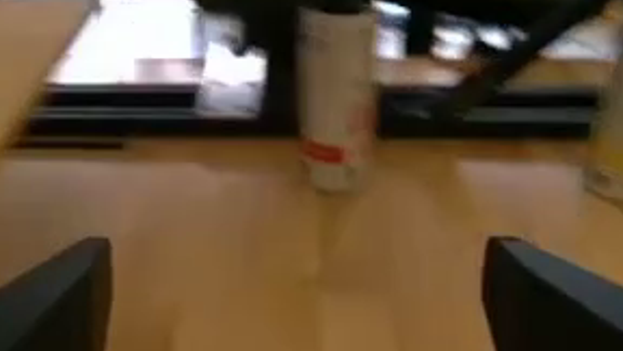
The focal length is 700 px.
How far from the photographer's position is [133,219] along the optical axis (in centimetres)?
54.8

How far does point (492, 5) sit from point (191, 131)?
415mm

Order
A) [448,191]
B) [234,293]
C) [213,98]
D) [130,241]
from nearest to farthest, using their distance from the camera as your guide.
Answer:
[234,293] < [130,241] < [448,191] < [213,98]

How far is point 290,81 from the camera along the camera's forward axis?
0.629 m

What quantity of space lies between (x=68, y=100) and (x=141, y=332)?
1.051 ft

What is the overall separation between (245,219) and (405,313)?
149 millimetres

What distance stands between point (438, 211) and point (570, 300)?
48.9 cm

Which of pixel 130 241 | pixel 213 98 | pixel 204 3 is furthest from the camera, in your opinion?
pixel 213 98

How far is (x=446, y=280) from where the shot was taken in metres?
0.503

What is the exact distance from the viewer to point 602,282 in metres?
0.092

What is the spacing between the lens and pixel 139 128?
2.138 ft

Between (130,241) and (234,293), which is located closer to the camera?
(234,293)

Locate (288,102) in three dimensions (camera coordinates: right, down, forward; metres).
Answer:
(-0.023, -0.066, 0.641)

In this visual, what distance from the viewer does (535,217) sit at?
0.568 meters

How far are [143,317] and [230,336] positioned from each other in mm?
61

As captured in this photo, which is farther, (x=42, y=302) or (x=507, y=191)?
(x=507, y=191)

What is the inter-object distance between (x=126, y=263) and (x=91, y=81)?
28.2 cm

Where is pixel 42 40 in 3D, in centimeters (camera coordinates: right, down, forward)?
(-19.1, -9.5, 47.2)

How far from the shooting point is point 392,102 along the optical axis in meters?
0.670

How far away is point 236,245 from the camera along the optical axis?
1.722ft

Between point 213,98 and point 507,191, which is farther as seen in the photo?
point 213,98

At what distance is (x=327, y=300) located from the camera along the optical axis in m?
0.483

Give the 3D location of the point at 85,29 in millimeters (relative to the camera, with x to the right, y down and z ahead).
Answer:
(-170, -109, 503)
